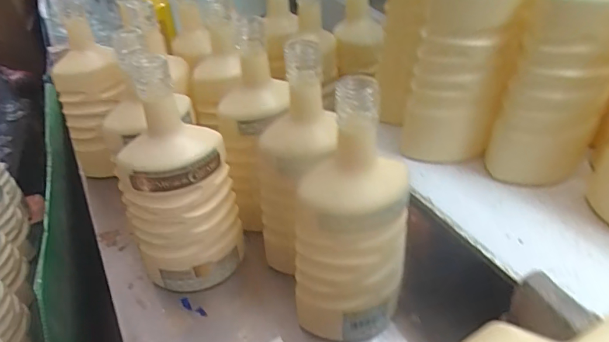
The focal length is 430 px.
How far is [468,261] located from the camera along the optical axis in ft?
1.392

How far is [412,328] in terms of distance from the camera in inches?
17.44

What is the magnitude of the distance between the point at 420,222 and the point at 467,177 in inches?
2.58

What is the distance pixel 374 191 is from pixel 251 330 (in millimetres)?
210

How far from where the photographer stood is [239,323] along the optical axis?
0.448m

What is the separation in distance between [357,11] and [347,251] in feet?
1.192

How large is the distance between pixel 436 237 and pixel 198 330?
0.257m

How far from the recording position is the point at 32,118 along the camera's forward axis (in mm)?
1314

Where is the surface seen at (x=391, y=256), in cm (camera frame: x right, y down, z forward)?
(7.5, 7.4, 37.7)

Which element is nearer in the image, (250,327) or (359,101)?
(359,101)

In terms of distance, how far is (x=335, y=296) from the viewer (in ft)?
1.271

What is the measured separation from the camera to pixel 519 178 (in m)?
0.419

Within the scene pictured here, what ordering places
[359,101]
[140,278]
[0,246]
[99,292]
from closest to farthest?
1. [359,101]
2. [140,278]
3. [99,292]
4. [0,246]

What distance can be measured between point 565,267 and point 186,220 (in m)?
0.325

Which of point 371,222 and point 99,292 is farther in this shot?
point 99,292

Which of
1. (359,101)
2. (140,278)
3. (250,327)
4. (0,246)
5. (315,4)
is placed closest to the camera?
(359,101)

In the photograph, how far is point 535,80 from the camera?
1.224 feet

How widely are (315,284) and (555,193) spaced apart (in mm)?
239

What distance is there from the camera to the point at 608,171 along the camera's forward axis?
1.212ft

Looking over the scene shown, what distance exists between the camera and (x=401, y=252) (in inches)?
15.14

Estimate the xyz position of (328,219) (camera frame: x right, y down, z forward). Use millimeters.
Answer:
(19, 38, 346)

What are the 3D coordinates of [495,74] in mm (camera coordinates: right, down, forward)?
(166, -84, 386)
